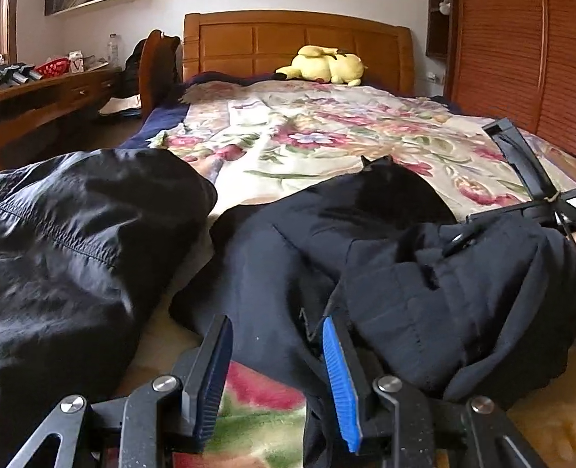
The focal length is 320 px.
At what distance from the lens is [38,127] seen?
2.806 feet

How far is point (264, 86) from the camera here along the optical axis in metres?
1.393

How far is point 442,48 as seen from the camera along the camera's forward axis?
5.165 ft

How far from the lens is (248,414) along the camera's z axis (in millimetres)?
159

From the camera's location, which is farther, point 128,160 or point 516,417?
point 128,160

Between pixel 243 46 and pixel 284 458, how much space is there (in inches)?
73.47

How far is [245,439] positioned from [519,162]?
0.288 metres

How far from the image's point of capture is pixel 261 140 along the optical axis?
0.653 metres

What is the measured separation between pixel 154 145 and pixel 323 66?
1.173 metres

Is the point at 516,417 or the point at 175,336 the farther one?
the point at 175,336

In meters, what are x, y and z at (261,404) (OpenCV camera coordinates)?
(-0.015, 0.100, 0.166)

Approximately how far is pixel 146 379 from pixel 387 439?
0.166 m

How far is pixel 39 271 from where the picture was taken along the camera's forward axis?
0.162 meters

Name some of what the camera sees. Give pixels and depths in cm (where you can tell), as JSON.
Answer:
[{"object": "crumpled garment", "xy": [388, 262]}, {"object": "jacket", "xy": [29, 273], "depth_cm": 14.9}, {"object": "plush toy", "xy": [321, 64], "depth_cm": 146.1}, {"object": "bed", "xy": [337, 129], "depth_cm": 79.3}, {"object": "headboard", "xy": [296, 38], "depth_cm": 157.8}]

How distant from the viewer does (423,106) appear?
4.469 feet

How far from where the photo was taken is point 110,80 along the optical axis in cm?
139.2

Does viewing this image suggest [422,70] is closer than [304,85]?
No

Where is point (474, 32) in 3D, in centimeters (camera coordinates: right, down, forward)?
(98.8, -107.6, 119.9)
